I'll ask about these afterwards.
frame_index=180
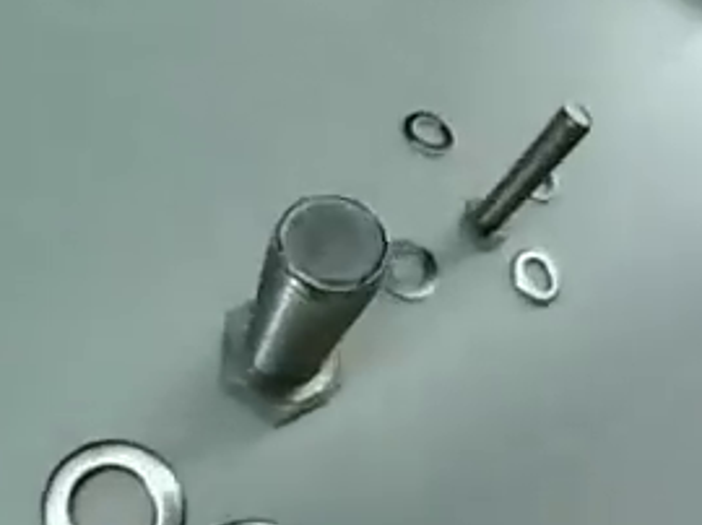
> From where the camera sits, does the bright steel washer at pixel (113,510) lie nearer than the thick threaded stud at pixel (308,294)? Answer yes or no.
No
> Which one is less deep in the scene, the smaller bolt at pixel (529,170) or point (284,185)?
The smaller bolt at pixel (529,170) is nearer the lens.
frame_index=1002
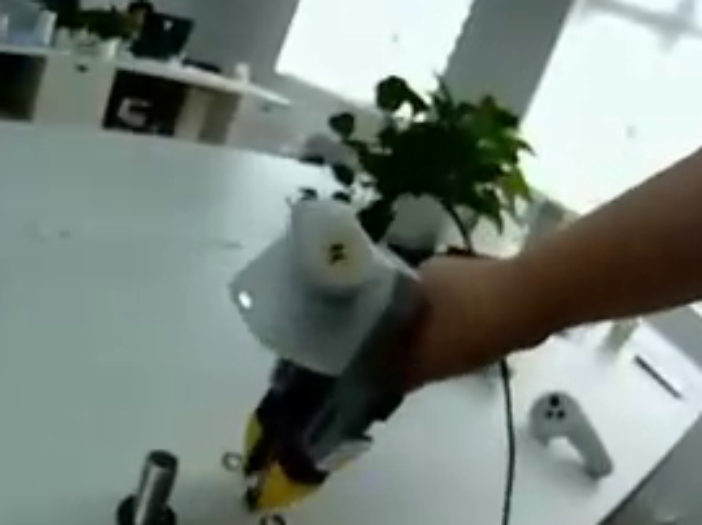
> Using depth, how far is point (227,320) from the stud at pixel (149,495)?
My estimate is 314 millimetres.
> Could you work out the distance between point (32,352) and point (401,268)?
About 315 millimetres apart.
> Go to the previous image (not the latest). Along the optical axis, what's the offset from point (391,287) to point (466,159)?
Looks like 32 millimetres.
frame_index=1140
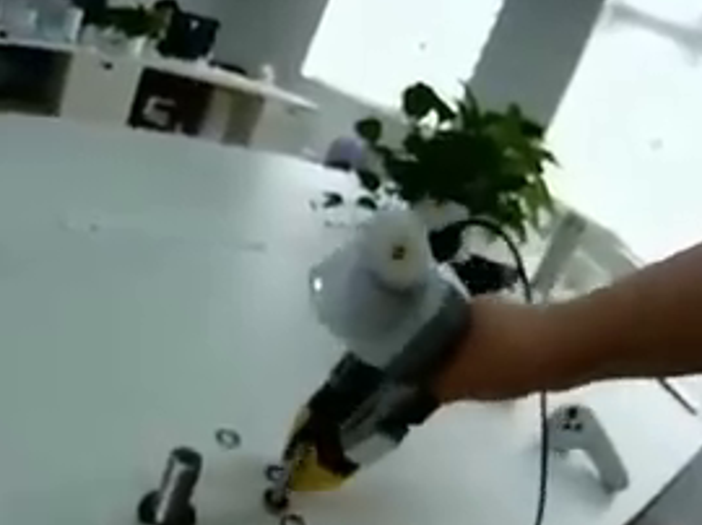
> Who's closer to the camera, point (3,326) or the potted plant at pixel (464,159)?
Point (3,326) sits closer.
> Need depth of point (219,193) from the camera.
Its depth is about 946 millimetres.
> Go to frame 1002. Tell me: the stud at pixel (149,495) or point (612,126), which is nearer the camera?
Pretty sure it's the stud at pixel (149,495).
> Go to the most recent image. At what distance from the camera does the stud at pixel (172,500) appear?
Depth: 272 millimetres.
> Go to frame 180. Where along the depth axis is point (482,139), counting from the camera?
202 millimetres or so.
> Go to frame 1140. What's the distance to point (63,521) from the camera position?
263 millimetres or so.
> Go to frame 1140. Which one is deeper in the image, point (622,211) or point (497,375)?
I think point (622,211).
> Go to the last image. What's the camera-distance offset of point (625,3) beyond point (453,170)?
1522 millimetres.
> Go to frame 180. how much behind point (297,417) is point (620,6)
168 millimetres, approximately.
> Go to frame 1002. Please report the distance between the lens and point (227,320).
Point (227,320) sits about 571 millimetres away.
